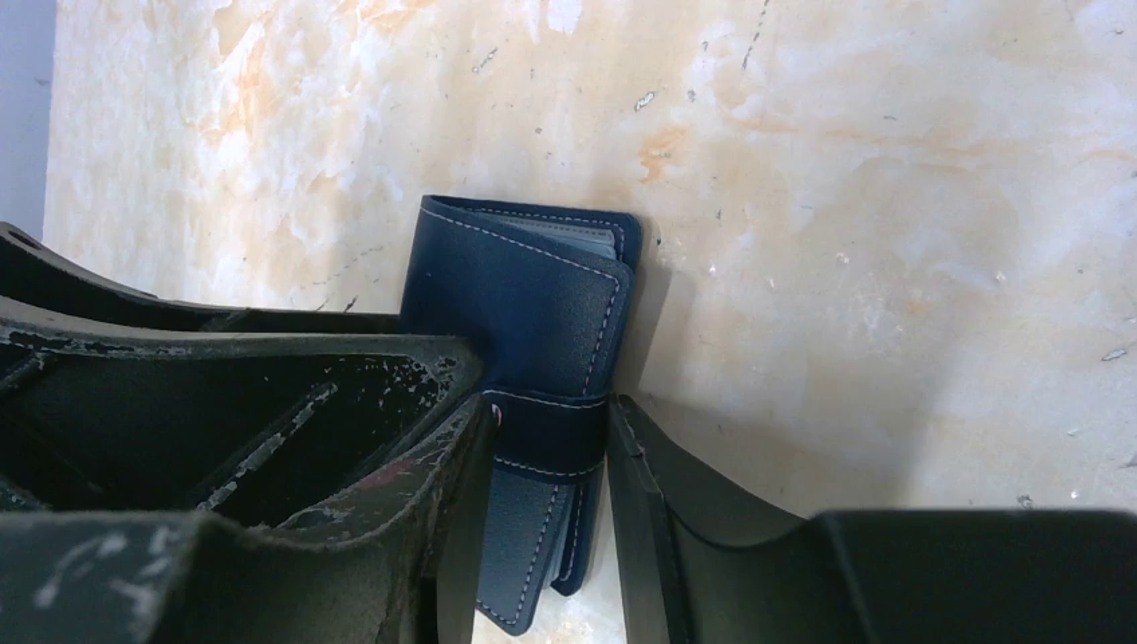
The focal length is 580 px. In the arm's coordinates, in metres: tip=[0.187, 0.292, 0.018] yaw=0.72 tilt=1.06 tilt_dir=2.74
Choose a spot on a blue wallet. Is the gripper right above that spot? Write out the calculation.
Blue wallet: pixel (523, 269)
Going straight down, the gripper lands at: (553, 405)
Error right in the picture ≈ -0.007 m
Error up in the picture ≈ 0.035 m
Picture right, in the arm's axes = (cos(yaw), sin(yaw)) = (cos(0.72), sin(0.72)) = (0.752, 0.659)
Picture up, in the arm's axes = (-sin(yaw), cos(yaw)) = (-0.659, 0.752)
Move = error right · picture right + error up · picture up = -0.007 · (0.752, 0.659) + 0.035 · (-0.659, 0.752) = (-0.028, 0.022) m
New position = tip + move = (0.187, 0.292) + (-0.028, 0.022) = (0.159, 0.314) m
Distance to move = √((-0.028)² + 0.022²) = 0.036 m
Lined up (within 0.02 m)? 0.036 ≥ 0.02, so no
